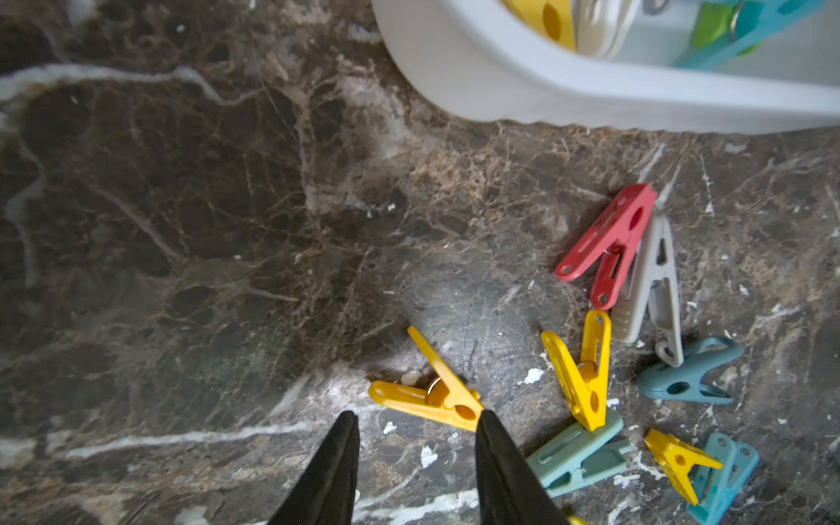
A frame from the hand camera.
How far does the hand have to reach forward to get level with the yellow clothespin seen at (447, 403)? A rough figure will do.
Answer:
2 centimetres
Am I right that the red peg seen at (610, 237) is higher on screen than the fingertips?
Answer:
Yes
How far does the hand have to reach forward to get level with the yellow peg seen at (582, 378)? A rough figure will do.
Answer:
4 centimetres
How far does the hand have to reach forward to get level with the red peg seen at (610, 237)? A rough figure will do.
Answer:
6 centimetres
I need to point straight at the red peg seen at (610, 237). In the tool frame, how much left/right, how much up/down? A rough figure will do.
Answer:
Right by 9 centimetres and up by 4 centimetres
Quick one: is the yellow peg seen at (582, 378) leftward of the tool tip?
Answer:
No
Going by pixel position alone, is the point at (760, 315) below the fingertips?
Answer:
No
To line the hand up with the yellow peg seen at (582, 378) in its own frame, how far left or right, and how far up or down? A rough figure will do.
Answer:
Right by 8 centimetres and down by 2 centimetres
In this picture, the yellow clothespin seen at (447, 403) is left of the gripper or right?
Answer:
Right
